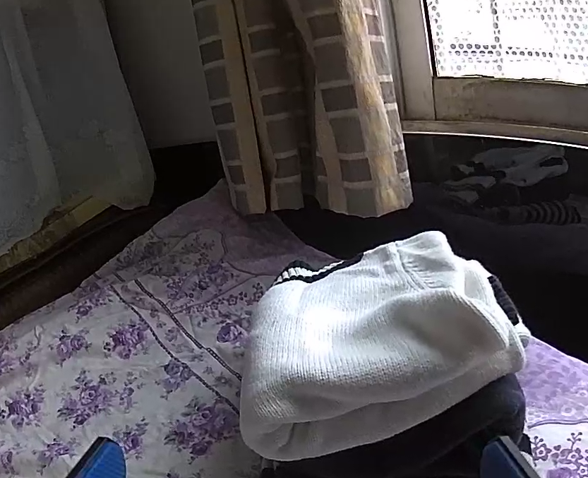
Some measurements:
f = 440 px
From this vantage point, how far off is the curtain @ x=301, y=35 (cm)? 48.9
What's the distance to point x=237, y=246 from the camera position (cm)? 61.0
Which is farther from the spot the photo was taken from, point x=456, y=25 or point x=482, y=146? point x=456, y=25
